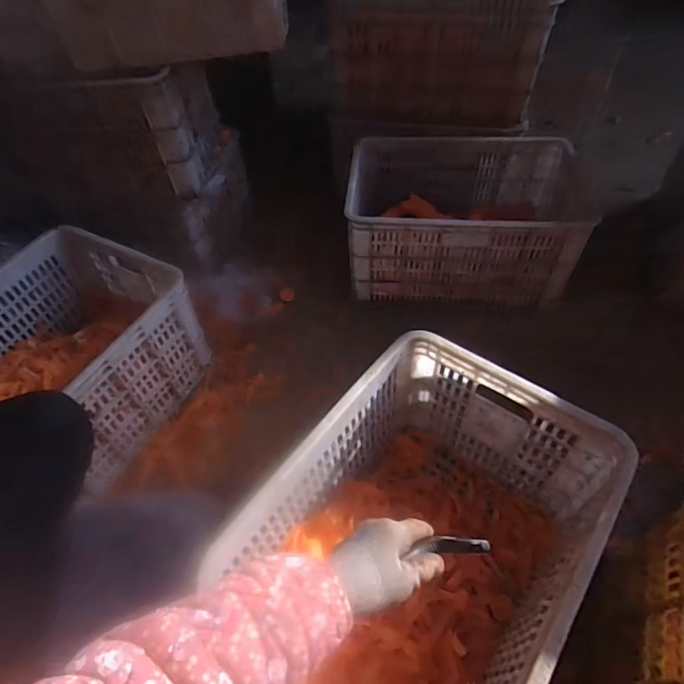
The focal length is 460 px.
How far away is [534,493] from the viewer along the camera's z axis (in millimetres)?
853

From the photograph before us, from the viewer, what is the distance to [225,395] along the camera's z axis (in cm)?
101.4

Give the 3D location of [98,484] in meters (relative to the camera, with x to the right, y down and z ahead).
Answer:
(-0.459, 0.269, 0.863)

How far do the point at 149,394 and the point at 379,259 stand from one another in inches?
22.33

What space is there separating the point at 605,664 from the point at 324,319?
82.4cm

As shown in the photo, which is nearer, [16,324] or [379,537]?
[379,537]

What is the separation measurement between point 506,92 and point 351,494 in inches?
37.99

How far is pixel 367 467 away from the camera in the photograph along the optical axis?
86.9 cm

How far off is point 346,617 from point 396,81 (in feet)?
3.71

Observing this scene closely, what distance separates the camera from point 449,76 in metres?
1.08

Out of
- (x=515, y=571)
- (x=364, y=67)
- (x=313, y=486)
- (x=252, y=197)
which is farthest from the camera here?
(x=252, y=197)

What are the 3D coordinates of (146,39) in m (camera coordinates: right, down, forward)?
(-0.325, -0.503, 0.763)

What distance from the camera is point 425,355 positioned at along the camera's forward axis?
759 millimetres

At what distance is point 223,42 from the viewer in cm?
78.7

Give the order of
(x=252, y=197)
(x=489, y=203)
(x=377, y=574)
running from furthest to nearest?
(x=252, y=197) > (x=489, y=203) > (x=377, y=574)

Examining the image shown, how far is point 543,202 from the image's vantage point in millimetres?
1234

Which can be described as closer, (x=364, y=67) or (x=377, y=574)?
(x=377, y=574)

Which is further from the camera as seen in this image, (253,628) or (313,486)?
(313,486)

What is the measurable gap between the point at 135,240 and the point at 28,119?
0.29m

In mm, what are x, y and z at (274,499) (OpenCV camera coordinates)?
(-88, 206, 599)

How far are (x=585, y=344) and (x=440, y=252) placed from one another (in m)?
0.44

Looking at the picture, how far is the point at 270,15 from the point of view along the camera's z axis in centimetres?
76.8

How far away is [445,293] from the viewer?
3.645ft
